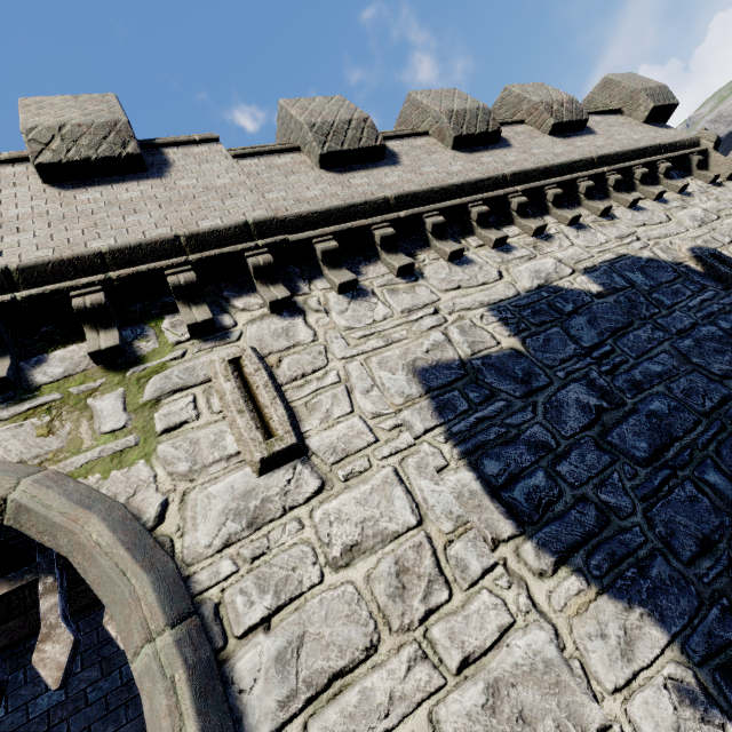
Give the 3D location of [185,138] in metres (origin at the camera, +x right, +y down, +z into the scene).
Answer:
(-3.13, -3.94, 6.35)

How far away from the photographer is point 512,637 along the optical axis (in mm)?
2891

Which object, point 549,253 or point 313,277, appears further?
point 549,253

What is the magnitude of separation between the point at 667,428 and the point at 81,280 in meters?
7.06

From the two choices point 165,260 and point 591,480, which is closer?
point 591,480

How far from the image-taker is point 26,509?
114 inches

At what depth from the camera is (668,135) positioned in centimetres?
987

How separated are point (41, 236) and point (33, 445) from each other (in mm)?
2726

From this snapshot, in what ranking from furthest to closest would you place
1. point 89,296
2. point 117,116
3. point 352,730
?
point 117,116 > point 89,296 > point 352,730

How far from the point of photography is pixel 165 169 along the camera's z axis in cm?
580

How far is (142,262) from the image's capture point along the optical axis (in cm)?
455

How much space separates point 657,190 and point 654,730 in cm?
961

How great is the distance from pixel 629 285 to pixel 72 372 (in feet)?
26.2

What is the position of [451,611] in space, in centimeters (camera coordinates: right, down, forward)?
(69, 198, 296)

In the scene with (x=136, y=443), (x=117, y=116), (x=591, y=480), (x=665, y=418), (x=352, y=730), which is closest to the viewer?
(x=352, y=730)

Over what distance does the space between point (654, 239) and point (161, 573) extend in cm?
936

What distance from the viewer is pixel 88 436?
3529mm

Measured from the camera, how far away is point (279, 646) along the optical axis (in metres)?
2.71

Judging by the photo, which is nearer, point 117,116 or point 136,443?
point 136,443

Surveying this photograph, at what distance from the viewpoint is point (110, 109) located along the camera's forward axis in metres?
5.75

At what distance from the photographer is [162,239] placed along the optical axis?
465 cm

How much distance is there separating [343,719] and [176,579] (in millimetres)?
1547

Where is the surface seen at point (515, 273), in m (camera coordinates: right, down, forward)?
(2.44, -1.50, 5.97)
